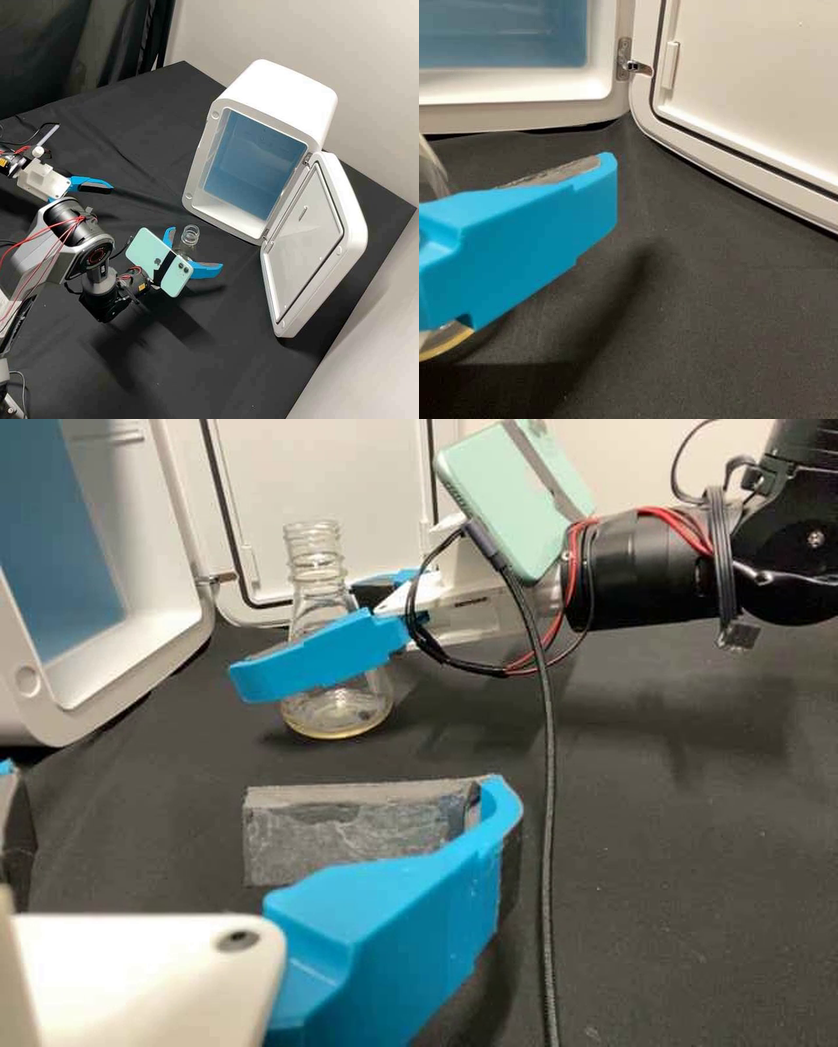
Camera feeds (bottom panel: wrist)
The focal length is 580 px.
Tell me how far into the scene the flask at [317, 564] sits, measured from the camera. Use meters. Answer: Close to 0.369 meters.
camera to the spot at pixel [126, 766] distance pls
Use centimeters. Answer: Approximately 39.0 centimeters.
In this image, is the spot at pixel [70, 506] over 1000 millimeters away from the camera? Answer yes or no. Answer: No.
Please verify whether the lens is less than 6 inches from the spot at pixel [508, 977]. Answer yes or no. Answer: No.
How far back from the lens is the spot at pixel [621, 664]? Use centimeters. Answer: The camera is 46.1 centimeters from the spot at pixel [621, 664].
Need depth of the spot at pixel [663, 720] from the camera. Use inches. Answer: Maybe 14.9 inches.
